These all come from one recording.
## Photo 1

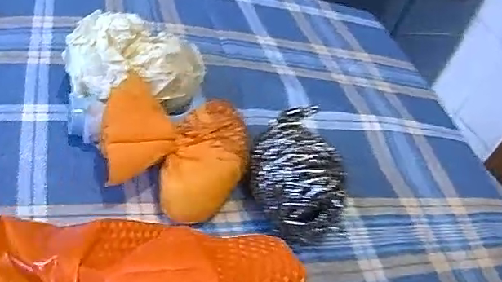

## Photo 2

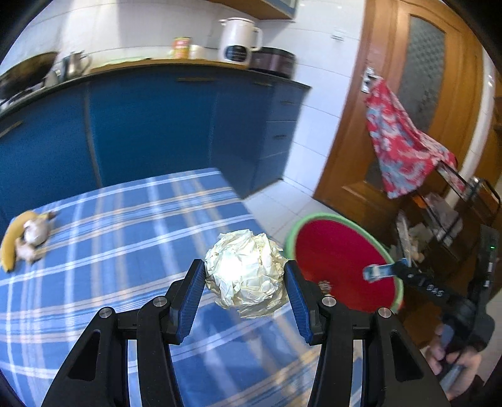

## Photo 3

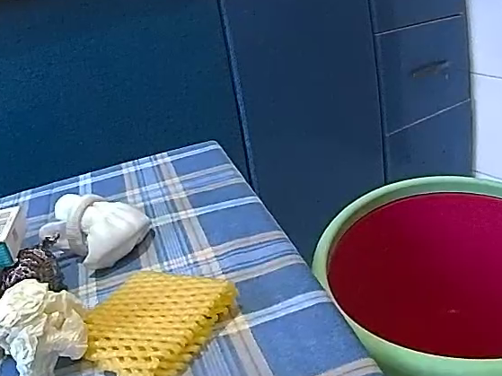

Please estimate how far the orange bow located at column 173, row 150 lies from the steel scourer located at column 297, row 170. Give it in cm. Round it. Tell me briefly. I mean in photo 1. About 5 cm apart.
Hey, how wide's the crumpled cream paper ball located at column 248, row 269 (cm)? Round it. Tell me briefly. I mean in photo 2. Close to 5 cm.
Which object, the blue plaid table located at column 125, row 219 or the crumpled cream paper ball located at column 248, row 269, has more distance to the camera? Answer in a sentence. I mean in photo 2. The blue plaid table sits farther back.
